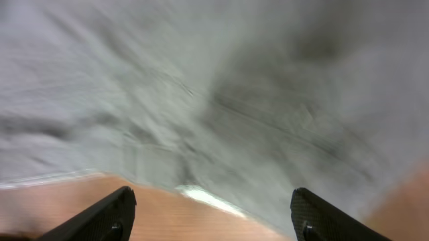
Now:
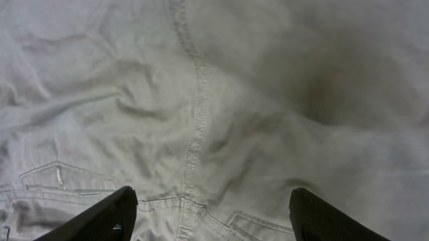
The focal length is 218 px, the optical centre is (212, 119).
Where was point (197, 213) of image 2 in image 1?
[175, 92]
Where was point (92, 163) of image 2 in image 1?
[59, 58]
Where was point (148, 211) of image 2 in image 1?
[125, 99]
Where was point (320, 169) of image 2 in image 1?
[304, 13]
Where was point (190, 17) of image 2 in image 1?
out of view
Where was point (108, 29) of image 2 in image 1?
out of view
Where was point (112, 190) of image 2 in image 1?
[86, 86]
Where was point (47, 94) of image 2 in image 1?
out of view
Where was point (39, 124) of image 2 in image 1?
out of view
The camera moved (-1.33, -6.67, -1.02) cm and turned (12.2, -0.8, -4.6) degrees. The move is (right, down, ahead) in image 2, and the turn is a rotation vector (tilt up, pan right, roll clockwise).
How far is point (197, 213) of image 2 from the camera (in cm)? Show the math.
Same point in image 1: (175, 92)
Lens distortion: small
With the camera's turn undone = (175, 92) rotated by (-12.2, 0.8, 4.6) degrees = (179, 136)
Parallax in y = 136 − 213 = -77 px
Pixels from centre = 136 − 119 = 17 px
Depth = (focal length × move down − pixels from centre × move ahead) ÷ parallax = (218 × (-6.67) − 17 × (-1.02)) ÷ (-77) = (-1454.06 − (-17.34)) ÷ (-77) = -1436.72 ÷ (-77) = 18.7 cm
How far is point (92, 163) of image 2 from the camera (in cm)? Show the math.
Same point in image 1: (59, 58)
Lens distortion: small
With the camera's turn undone = (59, 58) rotated by (-12.2, 0.8, 4.6) degrees = (73, 95)
Parallax in y = 95 − 163 = -68 px
Pixels from centre = 95 − 119 = -24 px
Depth = (focal length × move down − pixels from centre × move ahead) ÷ parallax = (218 × (-6.67) − (-24) × (-1.02)) ÷ (-68) = (-1454.06 − 24.48) ÷ (-68) = -1478.54 ÷ (-68) = 21.7 cm
